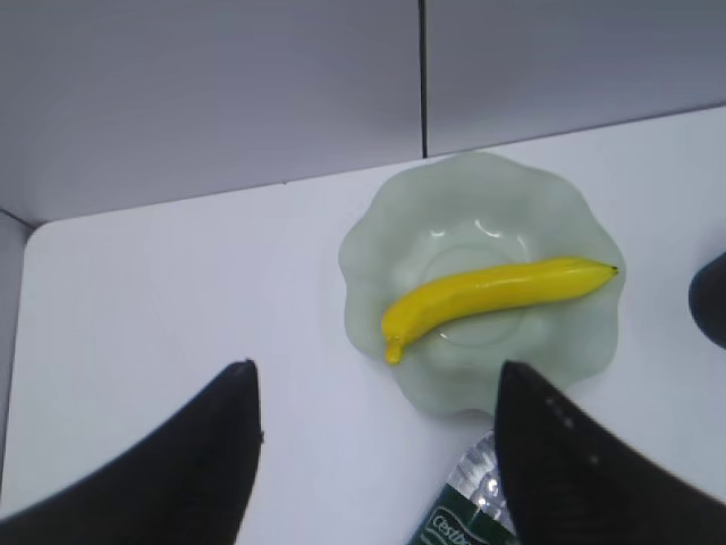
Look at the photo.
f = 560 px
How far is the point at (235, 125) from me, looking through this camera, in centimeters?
~43.8 cm.

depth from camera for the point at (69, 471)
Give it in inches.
~18.8 in.

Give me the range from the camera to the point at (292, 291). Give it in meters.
~0.503 m.

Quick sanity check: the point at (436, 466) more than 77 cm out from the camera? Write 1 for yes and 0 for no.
0

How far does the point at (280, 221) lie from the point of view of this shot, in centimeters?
~52.5 cm.

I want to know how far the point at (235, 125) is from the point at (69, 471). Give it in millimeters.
~325 mm.

